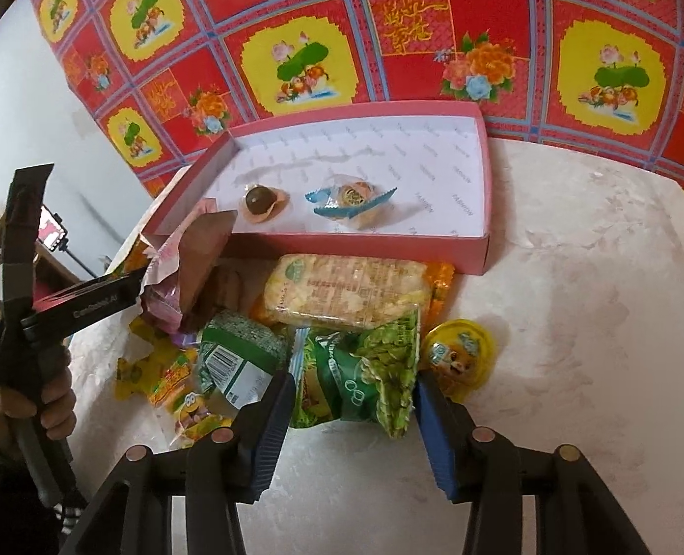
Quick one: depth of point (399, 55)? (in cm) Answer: 20.7
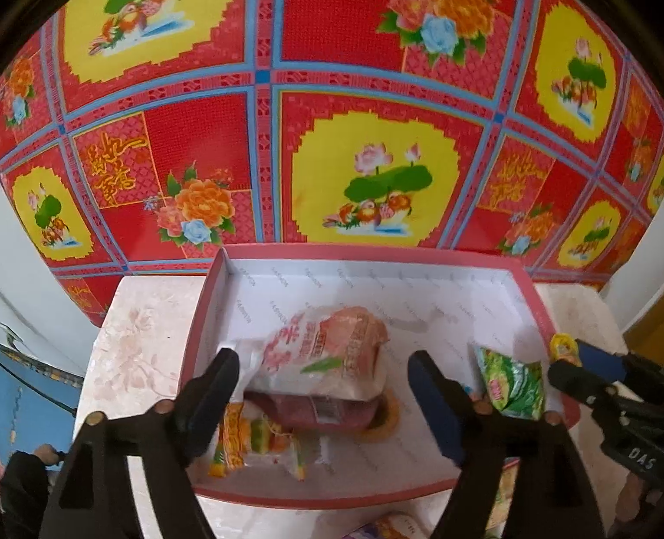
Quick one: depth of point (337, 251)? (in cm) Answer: 20.8
